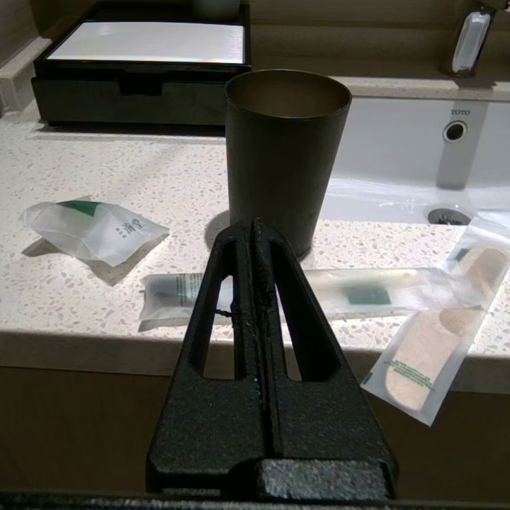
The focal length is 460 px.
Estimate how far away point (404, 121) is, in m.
0.580
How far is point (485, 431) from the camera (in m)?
0.318
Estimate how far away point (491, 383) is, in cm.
27.7
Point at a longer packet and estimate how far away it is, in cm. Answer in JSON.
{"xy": [438, 326], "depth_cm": 27.3}
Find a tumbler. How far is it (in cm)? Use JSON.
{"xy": [285, 156], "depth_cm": 26.5}
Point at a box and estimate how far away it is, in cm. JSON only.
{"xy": [144, 71], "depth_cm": 44.4}
